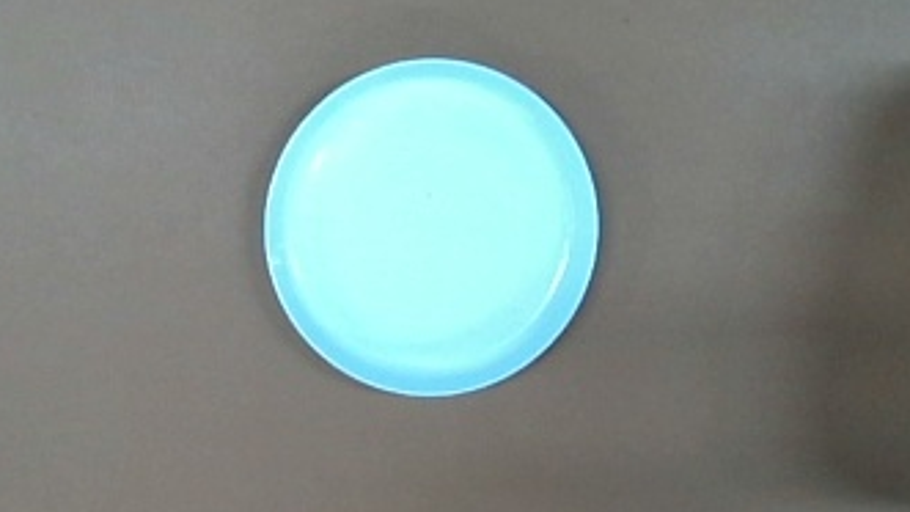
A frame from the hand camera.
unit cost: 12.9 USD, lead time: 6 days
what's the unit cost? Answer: The unit cost is 12.9 USD.
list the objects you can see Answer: Just a light blue plate.
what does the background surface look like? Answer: It's a plain, flat grey-brown surface.
Could a parallel gripper set to 10 cm close around the blue plate at (435,224)? Answer: nope
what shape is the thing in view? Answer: It's round.
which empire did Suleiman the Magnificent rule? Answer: The Ottoman Empire
